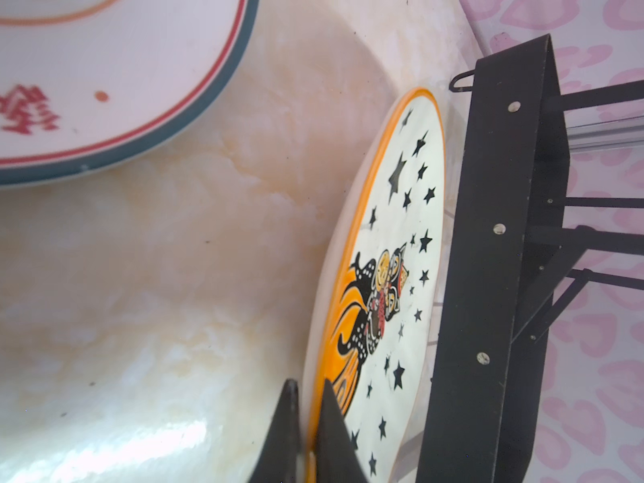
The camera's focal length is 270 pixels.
The spot at pixel [212, 139] is how far from the camera in centimeters?
approximately 11.3 centimeters
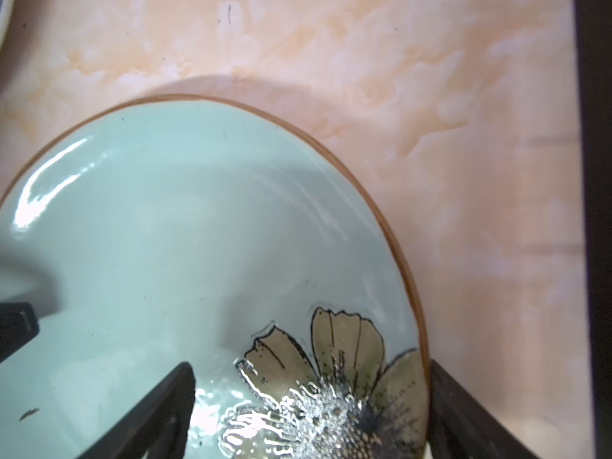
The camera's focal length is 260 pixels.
The spot at pixel [194, 29] is how far from the camera in centimeters?
approximately 12.1 centimeters
